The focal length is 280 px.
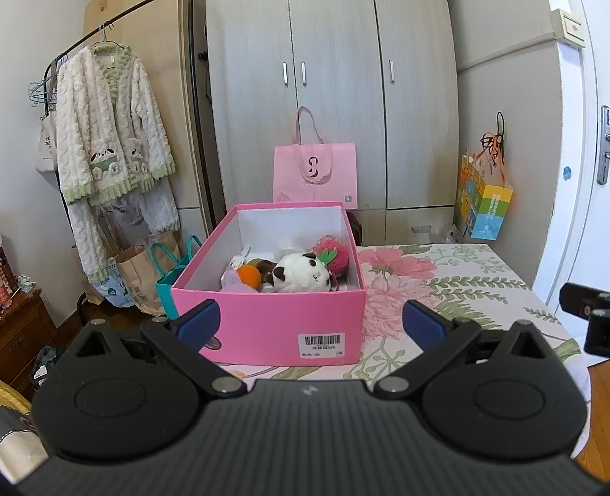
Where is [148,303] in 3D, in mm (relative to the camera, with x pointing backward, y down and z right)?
(-1140, 312, -737)

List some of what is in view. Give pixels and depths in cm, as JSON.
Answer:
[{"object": "floral-covered table", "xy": [438, 282], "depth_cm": 44.8}, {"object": "orange ball", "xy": [249, 276], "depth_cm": 40.2}, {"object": "white panda plush", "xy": [301, 273], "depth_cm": 36.3}, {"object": "pink box", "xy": [267, 324], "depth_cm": 28.3}, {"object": "pink fluffy toy", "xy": [335, 254], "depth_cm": 42.1}, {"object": "pink bag", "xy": [314, 176], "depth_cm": 105.4}]

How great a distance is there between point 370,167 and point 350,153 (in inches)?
6.01

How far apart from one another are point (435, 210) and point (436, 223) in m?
0.067

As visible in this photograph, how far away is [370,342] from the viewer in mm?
343

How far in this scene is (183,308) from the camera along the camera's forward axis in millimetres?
283

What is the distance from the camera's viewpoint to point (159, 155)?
42.96 inches

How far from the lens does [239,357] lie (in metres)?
0.310

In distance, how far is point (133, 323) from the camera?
130.4 centimetres

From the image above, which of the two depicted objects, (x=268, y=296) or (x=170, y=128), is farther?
(x=170, y=128)

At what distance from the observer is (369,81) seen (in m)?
1.010

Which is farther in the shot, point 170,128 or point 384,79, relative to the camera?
point 170,128

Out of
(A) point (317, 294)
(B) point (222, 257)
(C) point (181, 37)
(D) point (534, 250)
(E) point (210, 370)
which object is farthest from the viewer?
(C) point (181, 37)

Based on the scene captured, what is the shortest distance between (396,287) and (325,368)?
0.205 meters

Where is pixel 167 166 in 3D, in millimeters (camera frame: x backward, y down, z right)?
(-1128, -303, -620)

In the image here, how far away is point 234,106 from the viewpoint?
1054 millimetres

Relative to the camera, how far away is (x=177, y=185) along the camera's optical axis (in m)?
1.305

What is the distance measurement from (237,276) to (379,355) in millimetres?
212
